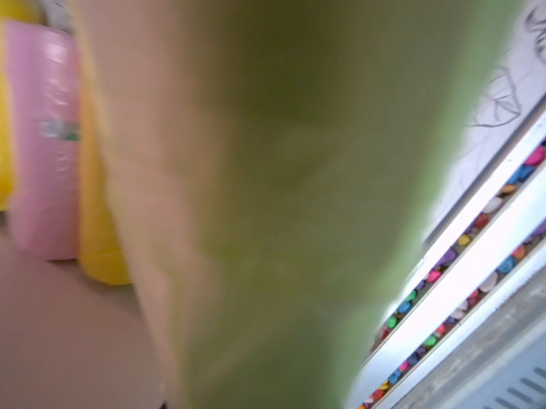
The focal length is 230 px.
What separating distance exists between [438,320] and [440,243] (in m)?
0.055

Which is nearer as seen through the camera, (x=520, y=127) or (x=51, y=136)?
(x=51, y=136)

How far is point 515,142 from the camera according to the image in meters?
0.136

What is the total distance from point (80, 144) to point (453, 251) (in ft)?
0.761

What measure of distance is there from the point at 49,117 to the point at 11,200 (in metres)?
0.068

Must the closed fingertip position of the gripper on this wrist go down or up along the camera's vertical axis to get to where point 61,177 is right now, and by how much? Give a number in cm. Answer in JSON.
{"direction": "up", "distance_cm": 6.4}

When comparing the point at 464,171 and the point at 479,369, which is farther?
the point at 479,369

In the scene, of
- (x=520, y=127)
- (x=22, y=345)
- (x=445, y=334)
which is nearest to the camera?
(x=22, y=345)

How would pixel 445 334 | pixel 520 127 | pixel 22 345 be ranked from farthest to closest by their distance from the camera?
pixel 445 334
pixel 520 127
pixel 22 345

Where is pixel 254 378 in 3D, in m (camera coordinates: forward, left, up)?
(0.080, 0.007, -0.056)

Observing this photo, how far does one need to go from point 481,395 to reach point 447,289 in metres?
0.090

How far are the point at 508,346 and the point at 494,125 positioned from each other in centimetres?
14.0

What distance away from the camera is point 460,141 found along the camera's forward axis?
13.6cm

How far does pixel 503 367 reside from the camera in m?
0.177

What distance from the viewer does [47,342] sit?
0.119 m

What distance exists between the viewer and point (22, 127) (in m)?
0.114

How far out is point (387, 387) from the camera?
0.640 ft

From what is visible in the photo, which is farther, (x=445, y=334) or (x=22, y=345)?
(x=445, y=334)

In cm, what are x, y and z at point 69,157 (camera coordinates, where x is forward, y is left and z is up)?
(12.0, 11.6, 2.5)

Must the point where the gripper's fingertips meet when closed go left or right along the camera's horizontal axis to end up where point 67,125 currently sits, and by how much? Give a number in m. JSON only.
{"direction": "left", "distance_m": 0.103}

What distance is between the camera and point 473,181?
0.143 metres

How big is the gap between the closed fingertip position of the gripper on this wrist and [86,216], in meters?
0.118

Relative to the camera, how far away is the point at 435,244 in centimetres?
15.7

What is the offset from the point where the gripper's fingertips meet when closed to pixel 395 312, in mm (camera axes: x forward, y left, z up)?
(78, -95, -23)

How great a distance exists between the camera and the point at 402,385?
0.193 meters

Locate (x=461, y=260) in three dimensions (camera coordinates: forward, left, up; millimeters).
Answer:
(158, -118, -33)

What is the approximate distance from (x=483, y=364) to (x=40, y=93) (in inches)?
12.56
